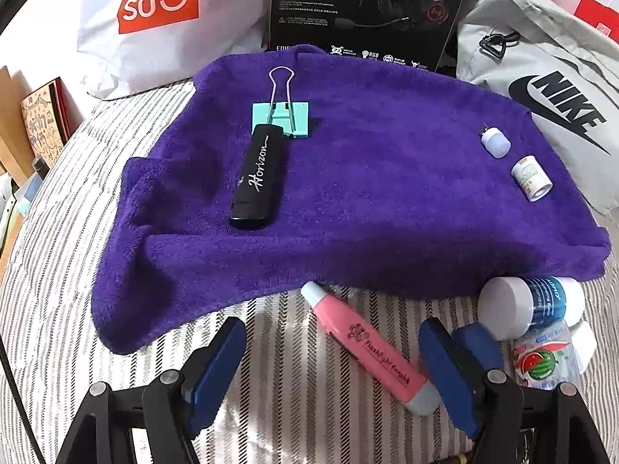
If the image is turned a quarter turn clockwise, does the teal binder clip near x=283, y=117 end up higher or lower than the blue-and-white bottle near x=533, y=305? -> higher
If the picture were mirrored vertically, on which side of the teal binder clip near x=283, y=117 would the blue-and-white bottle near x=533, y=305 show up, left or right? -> right
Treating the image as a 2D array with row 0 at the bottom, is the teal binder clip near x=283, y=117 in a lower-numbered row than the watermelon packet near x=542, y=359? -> no
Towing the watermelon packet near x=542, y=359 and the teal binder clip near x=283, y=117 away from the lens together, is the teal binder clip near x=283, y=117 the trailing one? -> no
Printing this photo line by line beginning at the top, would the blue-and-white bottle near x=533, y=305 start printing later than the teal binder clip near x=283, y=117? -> yes
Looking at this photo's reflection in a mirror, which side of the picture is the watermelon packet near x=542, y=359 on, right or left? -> left
